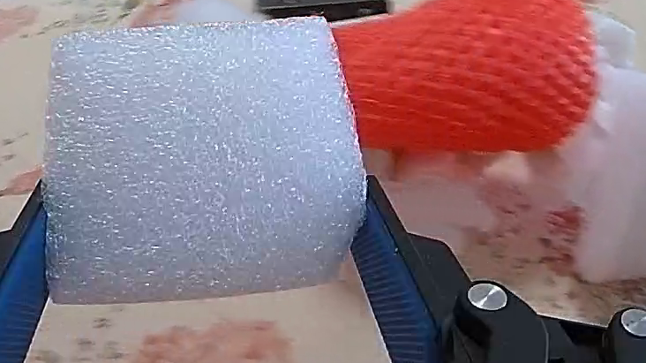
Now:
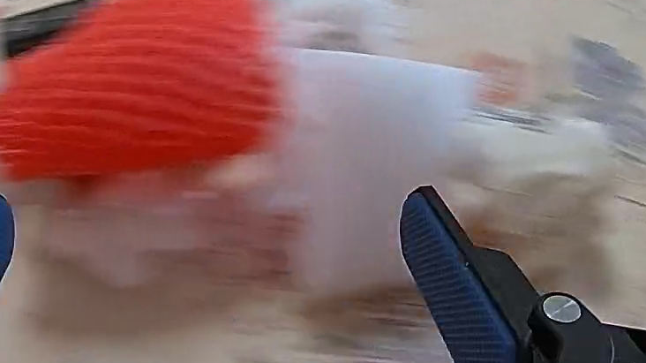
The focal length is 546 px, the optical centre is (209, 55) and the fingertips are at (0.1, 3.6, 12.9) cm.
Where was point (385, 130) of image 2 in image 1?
out of view
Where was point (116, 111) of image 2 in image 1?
[479, 94]
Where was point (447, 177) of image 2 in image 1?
out of view
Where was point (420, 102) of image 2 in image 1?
out of view
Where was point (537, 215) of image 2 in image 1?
out of view
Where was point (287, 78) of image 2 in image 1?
[599, 89]
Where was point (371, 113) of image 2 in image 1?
out of view
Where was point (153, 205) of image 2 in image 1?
[463, 185]
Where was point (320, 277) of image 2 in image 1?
[599, 267]
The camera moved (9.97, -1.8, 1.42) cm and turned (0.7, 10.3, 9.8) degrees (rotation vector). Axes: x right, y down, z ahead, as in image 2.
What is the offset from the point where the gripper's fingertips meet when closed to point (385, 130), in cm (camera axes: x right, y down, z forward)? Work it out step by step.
In image 1: out of view, so can't triangulate
Depth: about 17.2 cm
Right of the camera: about 5.8 cm
Down from the camera: about 2.5 cm
Offset = (right, down, depth) - fingertips = (5.8, 2.5, 17.2) - (0.1, 3.6, 12.9) = (5.7, -1.1, 4.3) cm
Between the fingers? no
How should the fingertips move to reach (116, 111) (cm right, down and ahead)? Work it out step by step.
In image 1: (479, 94)
Lens distortion: too large to triangulate
Depth: about 18.8 cm
Right of the camera = (x - centre x) * depth / focal length = (116 - 209) * 18.8 / 546 = -3.2 cm
Down from the camera = (y - centre y) * depth / focal length = (111 - 55) * 18.8 / 546 = 1.9 cm
Offset = (right, down, depth) - fingertips = (-3.2, 1.9, 18.8) - (0.1, 3.6, 12.9) = (-3.3, -1.7, 5.9) cm
Between the fingers? no
